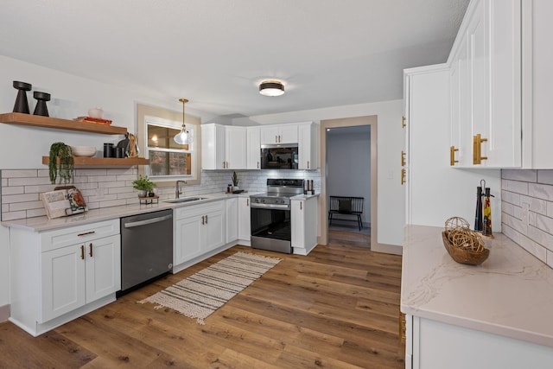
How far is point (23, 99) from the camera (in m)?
2.33
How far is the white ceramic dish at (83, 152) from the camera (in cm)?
271.1
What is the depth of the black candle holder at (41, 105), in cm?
242.4
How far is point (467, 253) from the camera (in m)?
1.24
